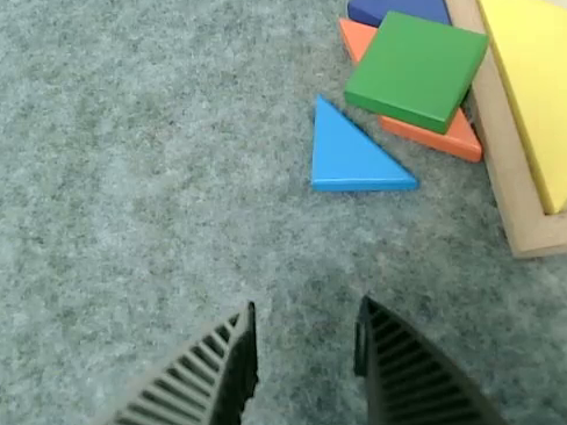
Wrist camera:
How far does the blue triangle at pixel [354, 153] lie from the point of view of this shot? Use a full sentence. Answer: The blue triangle at pixel [354, 153] sits 16.2 cm from the camera.
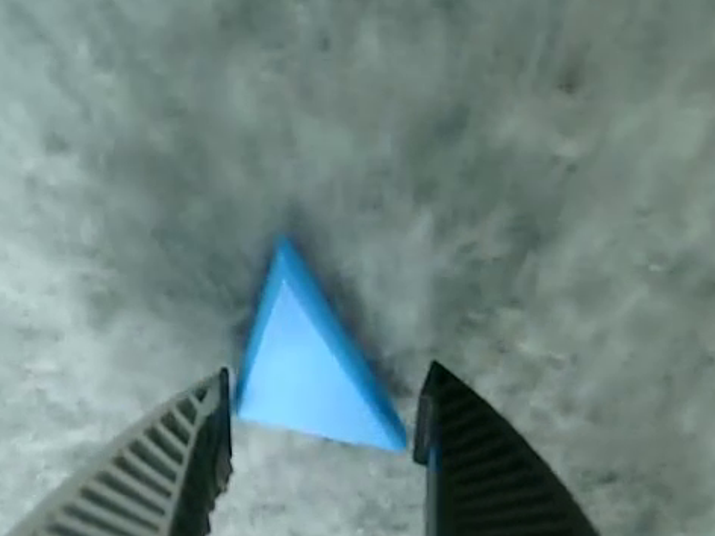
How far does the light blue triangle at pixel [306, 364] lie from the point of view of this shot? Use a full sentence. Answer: The light blue triangle at pixel [306, 364] sits 11.7 cm from the camera.
